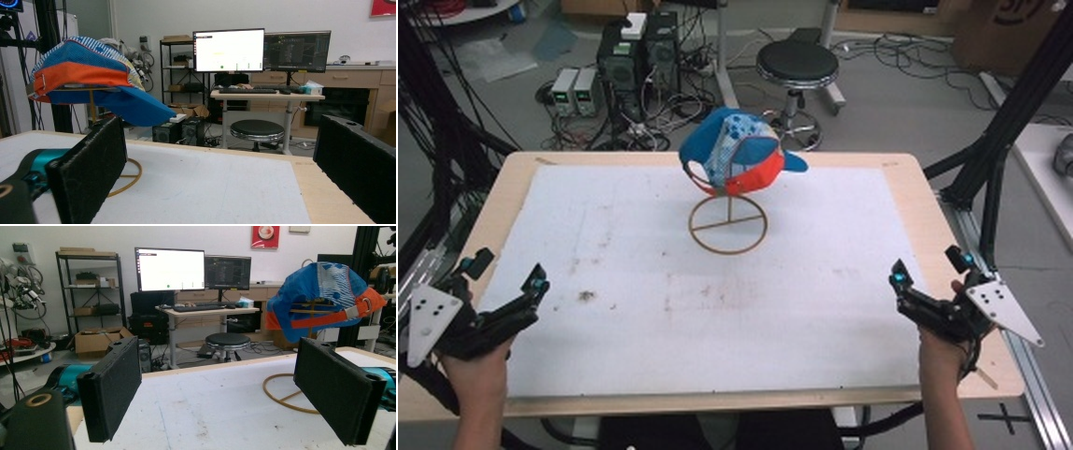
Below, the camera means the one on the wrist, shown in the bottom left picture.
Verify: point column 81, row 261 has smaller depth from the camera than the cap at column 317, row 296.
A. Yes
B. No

B. No

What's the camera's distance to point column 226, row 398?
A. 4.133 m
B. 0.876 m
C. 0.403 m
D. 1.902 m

C. 0.403 m

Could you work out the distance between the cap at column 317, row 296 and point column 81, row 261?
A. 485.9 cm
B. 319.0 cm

B. 319.0 cm

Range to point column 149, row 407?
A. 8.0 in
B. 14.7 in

B. 14.7 in

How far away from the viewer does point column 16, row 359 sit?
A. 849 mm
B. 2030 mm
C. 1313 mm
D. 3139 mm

B. 2030 mm

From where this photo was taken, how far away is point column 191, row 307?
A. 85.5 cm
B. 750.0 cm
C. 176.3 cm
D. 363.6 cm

C. 176.3 cm

